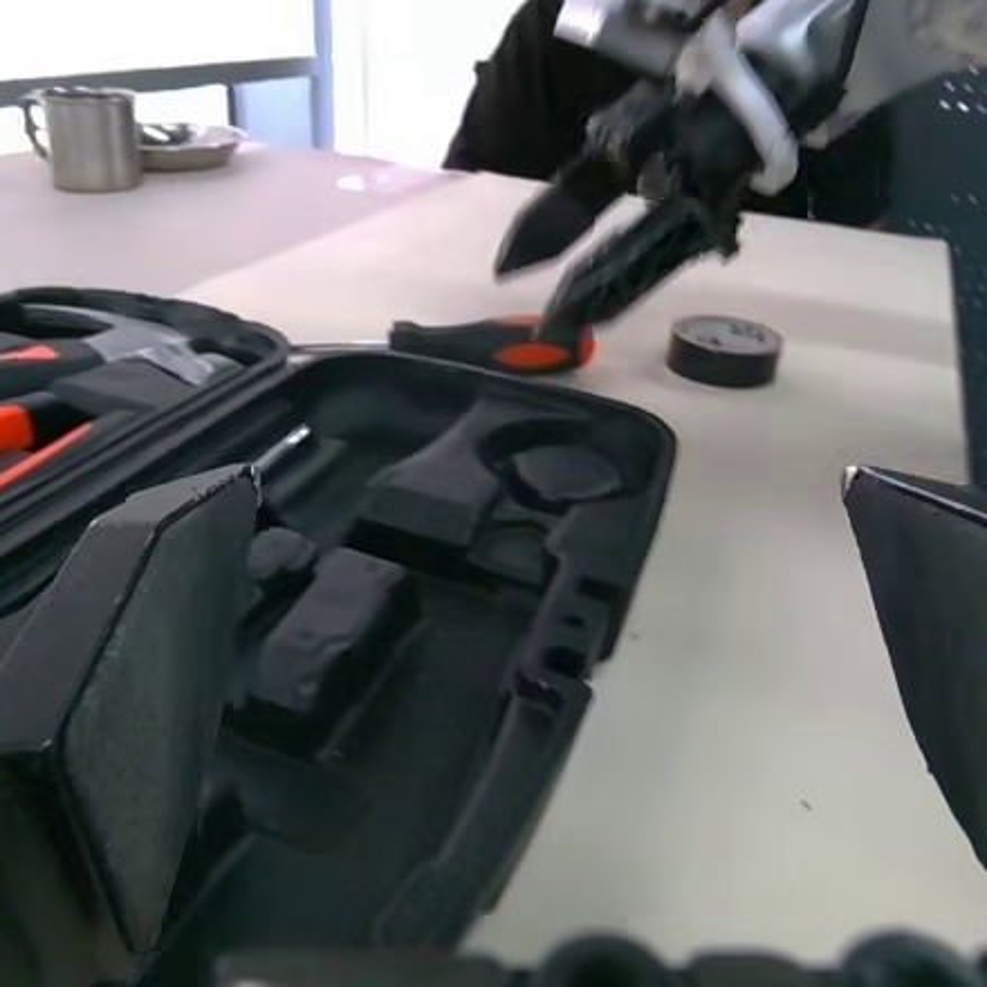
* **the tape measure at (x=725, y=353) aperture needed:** 4.8 centimetres
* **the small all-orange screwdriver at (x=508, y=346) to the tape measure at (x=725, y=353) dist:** 9.5 centimetres
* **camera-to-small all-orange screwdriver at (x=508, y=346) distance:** 37.7 centimetres
